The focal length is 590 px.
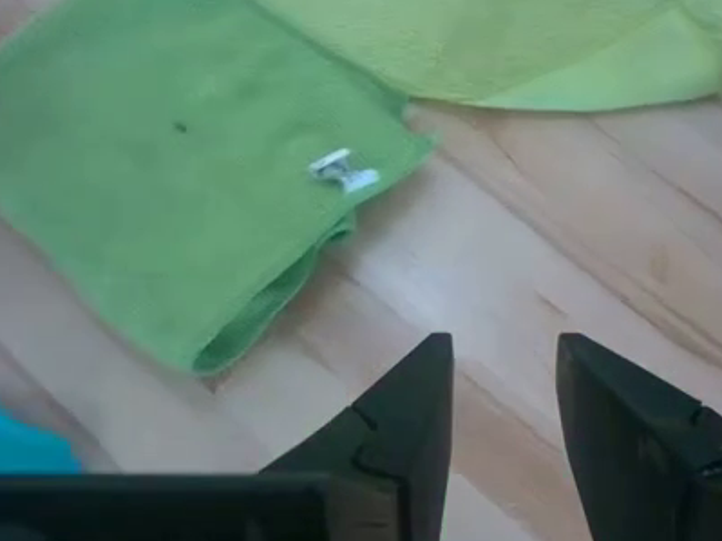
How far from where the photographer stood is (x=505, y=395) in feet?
0.84

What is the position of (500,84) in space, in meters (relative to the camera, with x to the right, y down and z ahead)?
(0.075, -0.101, 0.308)

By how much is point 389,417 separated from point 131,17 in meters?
0.33

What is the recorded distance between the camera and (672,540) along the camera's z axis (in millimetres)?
59

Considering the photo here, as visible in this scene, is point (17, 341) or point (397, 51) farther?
point (397, 51)

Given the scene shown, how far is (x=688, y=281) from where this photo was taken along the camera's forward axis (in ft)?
0.88

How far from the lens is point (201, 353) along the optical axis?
267mm

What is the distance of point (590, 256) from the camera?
0.902 ft

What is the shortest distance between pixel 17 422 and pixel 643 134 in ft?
1.04

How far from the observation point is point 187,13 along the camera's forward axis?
33.5 cm

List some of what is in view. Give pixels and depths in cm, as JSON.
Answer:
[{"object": "small white tag", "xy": [335, 172], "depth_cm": 29.6}]

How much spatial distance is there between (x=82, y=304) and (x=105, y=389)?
41mm

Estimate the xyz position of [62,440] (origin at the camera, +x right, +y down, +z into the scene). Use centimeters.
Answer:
(-11.8, 6.8, 25.8)

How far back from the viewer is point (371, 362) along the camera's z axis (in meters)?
0.27

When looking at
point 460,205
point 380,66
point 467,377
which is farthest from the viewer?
point 380,66

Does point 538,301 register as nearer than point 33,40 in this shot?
Yes

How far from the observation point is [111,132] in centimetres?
31.3

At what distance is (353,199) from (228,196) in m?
0.06
